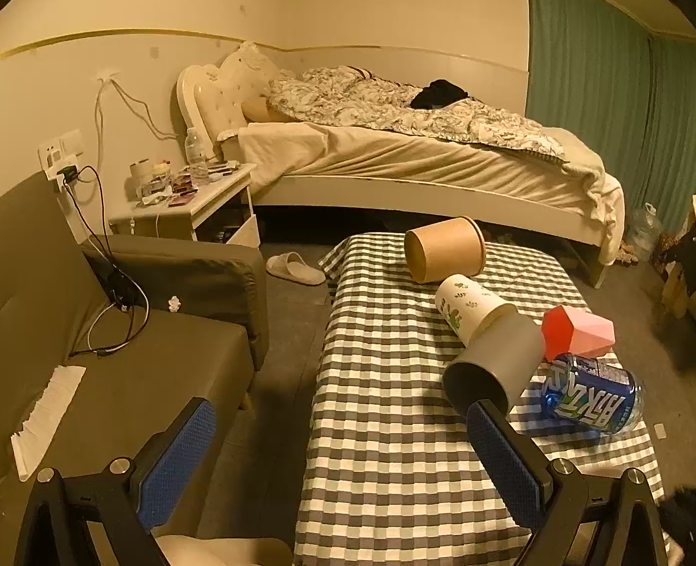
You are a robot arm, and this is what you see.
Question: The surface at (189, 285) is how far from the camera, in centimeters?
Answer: Around 63.8 cm.

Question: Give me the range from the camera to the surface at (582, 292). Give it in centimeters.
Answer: Roughly 125.9 cm.

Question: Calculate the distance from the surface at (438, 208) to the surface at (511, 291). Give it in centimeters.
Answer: My estimate is 90.0 cm.

